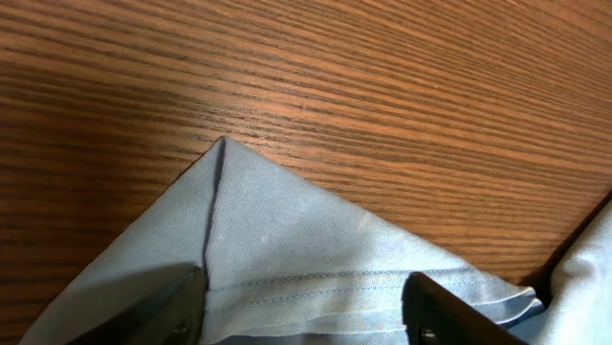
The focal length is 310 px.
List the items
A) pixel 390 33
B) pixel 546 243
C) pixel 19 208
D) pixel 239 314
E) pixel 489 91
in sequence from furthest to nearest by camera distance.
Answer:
1. pixel 546 243
2. pixel 489 91
3. pixel 390 33
4. pixel 239 314
5. pixel 19 208

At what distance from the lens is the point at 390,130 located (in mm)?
127

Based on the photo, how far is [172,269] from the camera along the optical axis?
0.095m

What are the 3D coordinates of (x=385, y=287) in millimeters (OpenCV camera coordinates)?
(32, 46, 126)

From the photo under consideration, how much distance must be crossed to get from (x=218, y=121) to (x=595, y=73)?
0.228 m

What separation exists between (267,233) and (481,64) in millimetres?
128

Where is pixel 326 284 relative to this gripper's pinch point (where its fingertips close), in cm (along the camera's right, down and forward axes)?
(0.8, 0.8, 2.2)

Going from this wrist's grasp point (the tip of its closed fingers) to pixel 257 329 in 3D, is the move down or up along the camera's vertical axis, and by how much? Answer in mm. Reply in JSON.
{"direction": "down", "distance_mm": 20}

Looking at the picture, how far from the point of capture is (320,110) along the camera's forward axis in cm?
11.4

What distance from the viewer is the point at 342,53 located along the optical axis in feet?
0.385

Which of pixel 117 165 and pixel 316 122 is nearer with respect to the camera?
pixel 117 165

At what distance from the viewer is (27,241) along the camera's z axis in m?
0.081

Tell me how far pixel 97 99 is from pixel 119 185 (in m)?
0.025

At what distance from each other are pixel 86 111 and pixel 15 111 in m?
0.015

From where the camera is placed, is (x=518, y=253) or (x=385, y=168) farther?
(x=518, y=253)

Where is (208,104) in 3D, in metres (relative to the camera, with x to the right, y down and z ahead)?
(-0.031, -0.022, 0.098)

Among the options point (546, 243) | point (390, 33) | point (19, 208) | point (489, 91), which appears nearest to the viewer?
point (19, 208)

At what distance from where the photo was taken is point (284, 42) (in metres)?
0.108

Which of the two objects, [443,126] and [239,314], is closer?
[239,314]

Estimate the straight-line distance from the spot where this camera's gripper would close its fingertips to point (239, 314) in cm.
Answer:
2.7

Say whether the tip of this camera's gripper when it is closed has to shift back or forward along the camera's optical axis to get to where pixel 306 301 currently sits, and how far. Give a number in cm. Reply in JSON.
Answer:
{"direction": "forward", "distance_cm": 1.9}

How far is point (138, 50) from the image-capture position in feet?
0.295

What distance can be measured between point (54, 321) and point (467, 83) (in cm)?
17.6

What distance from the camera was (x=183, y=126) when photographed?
96mm

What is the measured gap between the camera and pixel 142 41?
9.0 centimetres

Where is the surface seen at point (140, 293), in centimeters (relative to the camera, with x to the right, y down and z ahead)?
(-5.0, 3.6, 9.2)

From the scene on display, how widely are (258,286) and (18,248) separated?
67 mm
